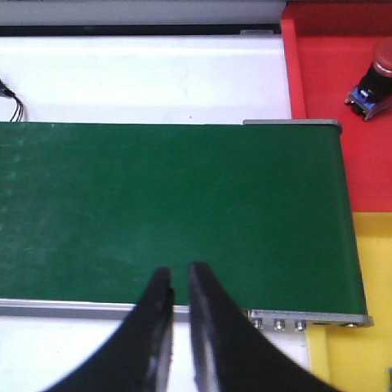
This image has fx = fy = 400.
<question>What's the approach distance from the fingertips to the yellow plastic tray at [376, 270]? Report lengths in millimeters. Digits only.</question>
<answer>183</answer>
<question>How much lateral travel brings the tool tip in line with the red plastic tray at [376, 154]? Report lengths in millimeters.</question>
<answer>184 to the right</answer>
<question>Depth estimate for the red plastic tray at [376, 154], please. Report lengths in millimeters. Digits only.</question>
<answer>376</answer>
